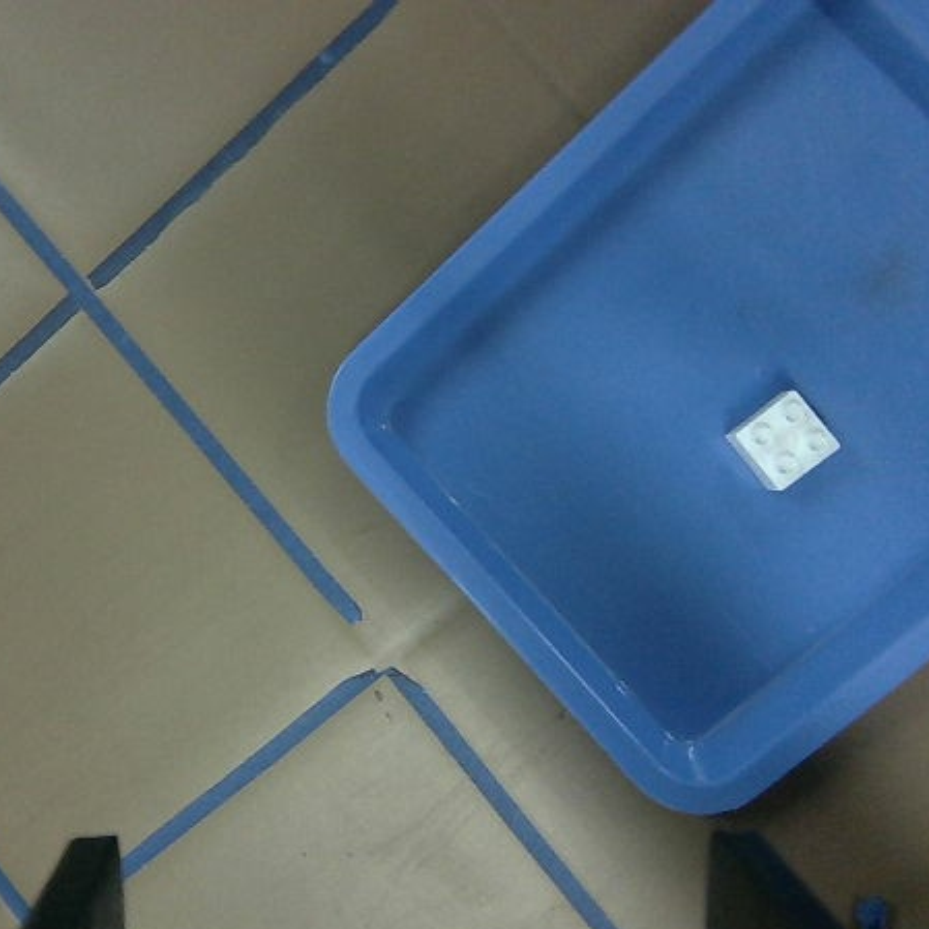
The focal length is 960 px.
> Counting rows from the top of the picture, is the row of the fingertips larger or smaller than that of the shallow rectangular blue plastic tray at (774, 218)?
larger
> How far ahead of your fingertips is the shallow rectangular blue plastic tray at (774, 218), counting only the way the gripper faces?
293 millimetres
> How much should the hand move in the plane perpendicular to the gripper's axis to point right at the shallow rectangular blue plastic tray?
right 179 millimetres, up 153 millimetres
